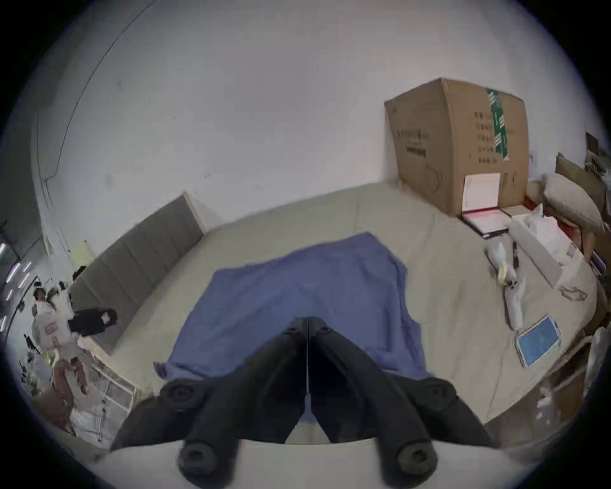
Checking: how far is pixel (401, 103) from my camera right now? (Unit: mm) Estimated at 612 millimeters.
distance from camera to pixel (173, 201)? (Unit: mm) Looks like 1051 millimeters.
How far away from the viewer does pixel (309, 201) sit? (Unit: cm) Estimated at 109.4 centimeters.
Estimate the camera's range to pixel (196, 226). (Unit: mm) Close to 1239 millimeters.
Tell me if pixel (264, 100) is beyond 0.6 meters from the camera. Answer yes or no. yes
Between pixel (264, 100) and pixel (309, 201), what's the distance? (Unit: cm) Close to 70.6 centimeters.
